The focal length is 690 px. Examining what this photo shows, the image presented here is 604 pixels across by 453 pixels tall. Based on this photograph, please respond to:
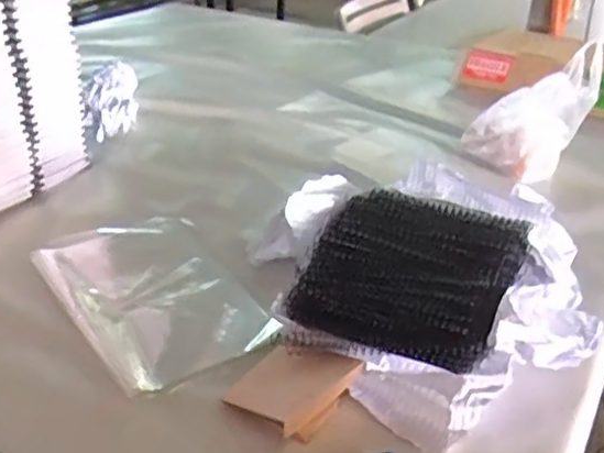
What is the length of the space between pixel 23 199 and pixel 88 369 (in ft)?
1.06

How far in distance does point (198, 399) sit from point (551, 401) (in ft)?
0.92

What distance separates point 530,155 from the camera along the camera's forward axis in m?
0.86

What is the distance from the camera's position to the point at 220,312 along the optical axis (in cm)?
64.0

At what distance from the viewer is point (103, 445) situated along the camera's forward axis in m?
0.50

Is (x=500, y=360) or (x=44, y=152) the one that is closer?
(x=500, y=360)

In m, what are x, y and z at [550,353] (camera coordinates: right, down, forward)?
(0.198, 0.101, 0.554)

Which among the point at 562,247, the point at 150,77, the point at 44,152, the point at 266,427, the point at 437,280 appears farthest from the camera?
the point at 150,77

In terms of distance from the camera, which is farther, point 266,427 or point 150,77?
point 150,77

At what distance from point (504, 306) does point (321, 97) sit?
62.0 cm

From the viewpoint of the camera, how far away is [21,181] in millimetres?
794

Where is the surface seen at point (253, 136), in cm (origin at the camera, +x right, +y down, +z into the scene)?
(-6.8, -12.5, 96.7)

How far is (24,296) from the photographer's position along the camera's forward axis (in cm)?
65.3

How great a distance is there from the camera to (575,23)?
4.358ft

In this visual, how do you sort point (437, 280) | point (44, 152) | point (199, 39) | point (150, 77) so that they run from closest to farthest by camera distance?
1. point (437, 280)
2. point (44, 152)
3. point (150, 77)
4. point (199, 39)

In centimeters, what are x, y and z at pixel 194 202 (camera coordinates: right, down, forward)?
(-12.6, -2.8, 80.8)

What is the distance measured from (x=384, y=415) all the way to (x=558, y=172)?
1.596ft

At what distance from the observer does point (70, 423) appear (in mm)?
515

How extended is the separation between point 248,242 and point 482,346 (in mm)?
284

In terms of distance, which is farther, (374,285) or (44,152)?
(44,152)

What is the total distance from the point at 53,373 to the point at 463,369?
329mm

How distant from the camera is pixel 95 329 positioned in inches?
23.95

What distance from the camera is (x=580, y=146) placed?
914 millimetres
